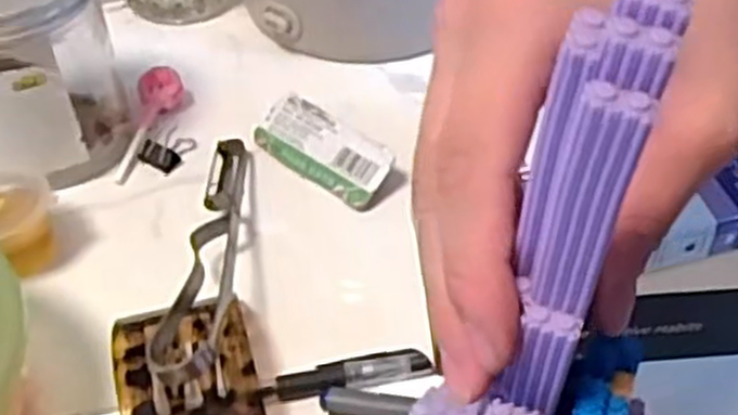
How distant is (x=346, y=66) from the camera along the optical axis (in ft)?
1.688

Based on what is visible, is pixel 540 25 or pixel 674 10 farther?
pixel 540 25

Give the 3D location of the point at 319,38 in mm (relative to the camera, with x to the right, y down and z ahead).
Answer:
(-28, -99, 514)

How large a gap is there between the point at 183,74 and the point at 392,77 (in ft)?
0.393

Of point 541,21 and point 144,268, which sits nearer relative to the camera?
point 541,21

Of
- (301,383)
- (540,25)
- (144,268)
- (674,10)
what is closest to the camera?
(674,10)

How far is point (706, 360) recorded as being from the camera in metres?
0.361

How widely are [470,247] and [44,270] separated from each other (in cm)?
27.2

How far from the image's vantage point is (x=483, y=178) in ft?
0.636

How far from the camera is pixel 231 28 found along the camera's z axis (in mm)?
547

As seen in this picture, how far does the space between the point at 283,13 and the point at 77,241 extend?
0.584 feet

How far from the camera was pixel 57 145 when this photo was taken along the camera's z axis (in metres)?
0.434

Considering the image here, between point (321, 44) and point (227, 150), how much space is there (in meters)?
0.096

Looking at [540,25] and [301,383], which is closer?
[540,25]

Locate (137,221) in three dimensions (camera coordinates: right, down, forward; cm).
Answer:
(-11.2, 0.7, 43.3)

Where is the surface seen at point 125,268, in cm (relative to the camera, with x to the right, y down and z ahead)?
(-11.2, 2.8, 41.2)

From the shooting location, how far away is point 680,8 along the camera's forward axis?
0.149m

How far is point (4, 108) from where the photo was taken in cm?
42.1

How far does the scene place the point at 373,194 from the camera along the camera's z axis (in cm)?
42.7

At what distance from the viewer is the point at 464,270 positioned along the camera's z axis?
197mm

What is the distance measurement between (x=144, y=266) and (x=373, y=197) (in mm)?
112

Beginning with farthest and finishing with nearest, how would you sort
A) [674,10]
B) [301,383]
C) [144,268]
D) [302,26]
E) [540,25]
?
1. [302,26]
2. [144,268]
3. [301,383]
4. [540,25]
5. [674,10]
